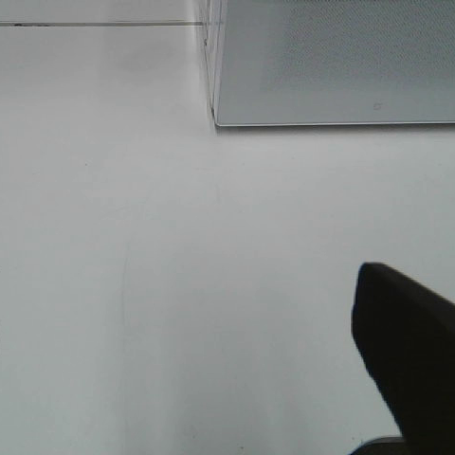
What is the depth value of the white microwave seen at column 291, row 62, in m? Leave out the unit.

0.466

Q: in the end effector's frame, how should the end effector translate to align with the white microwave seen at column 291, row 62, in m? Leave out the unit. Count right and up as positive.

(0.121, 0.041)

